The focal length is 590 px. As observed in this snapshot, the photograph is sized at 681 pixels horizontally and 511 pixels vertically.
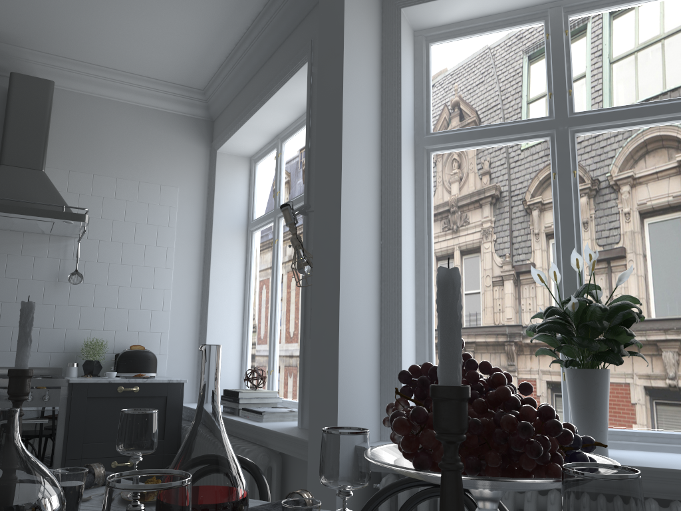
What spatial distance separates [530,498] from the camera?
2.06m

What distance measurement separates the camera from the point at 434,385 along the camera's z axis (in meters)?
0.64

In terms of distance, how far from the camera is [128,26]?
394 centimetres

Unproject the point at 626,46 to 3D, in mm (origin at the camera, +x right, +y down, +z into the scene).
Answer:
(1299, -951, 2683)

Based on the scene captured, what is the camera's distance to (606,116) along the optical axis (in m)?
2.63

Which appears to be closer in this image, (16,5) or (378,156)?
(378,156)

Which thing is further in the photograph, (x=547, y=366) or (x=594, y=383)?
(x=547, y=366)

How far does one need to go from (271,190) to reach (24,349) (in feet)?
11.7

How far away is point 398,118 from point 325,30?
0.52m

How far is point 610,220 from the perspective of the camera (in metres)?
2.58

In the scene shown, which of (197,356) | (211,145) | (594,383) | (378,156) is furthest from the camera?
(211,145)

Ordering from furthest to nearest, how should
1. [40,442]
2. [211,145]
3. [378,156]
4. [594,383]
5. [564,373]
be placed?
[211,145], [40,442], [378,156], [564,373], [594,383]

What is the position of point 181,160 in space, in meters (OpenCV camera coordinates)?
(-1.30, -0.78, 4.82)

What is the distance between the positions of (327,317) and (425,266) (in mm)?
709

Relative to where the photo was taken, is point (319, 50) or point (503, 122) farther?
point (503, 122)

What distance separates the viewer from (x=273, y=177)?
4633 mm

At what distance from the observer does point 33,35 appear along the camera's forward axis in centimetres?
407

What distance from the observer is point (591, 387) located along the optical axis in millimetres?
2183

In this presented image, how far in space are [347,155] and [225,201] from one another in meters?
2.58

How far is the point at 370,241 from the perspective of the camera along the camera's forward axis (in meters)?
2.60

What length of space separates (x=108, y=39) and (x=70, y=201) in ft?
3.92

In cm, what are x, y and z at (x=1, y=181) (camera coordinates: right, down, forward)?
(-219, -47, 381)

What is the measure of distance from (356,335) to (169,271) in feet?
8.64
